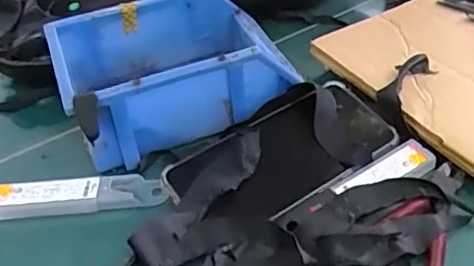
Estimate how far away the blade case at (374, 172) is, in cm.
41.0
